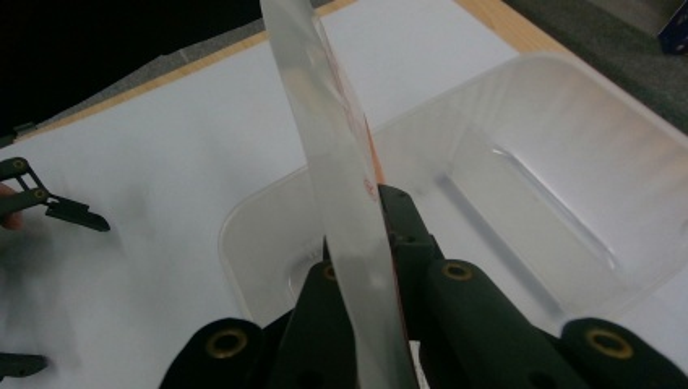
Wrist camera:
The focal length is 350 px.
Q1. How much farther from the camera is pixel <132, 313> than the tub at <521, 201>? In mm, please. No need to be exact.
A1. around 35 mm

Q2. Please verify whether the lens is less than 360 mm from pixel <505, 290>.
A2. yes

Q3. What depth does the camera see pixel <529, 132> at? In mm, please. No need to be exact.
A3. around 260 mm

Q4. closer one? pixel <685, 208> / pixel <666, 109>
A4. pixel <685, 208>

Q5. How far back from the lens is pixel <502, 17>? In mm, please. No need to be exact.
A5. around 384 mm

